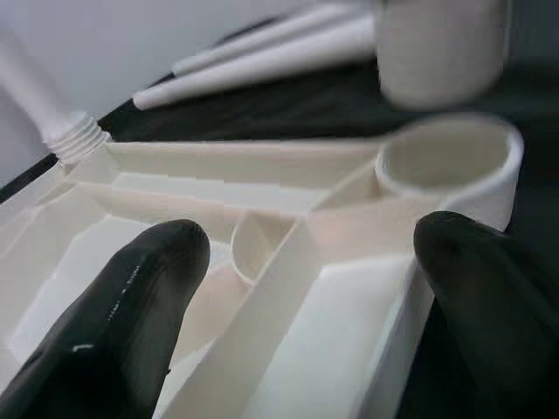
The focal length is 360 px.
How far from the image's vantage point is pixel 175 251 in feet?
0.269

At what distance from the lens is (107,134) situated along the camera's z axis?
0.334m

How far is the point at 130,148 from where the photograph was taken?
12.55 inches

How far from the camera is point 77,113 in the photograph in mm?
318

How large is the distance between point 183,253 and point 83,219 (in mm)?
254

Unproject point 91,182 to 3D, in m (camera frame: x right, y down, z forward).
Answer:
(-0.169, -0.023, 0.314)

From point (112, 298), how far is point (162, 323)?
0.014 metres

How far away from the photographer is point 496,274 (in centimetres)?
7.0

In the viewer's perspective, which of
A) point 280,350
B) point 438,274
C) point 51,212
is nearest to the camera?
point 438,274

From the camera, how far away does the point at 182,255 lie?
3.34 inches

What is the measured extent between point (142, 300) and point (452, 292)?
71 mm

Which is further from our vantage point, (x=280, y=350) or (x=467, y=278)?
(x=280, y=350)

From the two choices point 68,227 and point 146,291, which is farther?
point 68,227

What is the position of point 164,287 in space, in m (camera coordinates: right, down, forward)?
(-0.024, 0.016, 0.073)

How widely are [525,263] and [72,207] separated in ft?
1.029

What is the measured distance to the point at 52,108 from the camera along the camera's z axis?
308mm

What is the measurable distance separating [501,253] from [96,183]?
0.311m

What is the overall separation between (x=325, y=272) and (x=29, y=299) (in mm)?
224

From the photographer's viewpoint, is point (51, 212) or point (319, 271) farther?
point (51, 212)

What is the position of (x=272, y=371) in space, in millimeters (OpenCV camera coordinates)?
(-4, 62, 135)

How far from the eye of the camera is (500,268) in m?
0.069

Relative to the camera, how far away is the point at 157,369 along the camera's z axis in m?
0.072

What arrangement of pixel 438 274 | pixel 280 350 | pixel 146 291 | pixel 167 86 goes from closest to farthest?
pixel 146 291
pixel 438 274
pixel 280 350
pixel 167 86
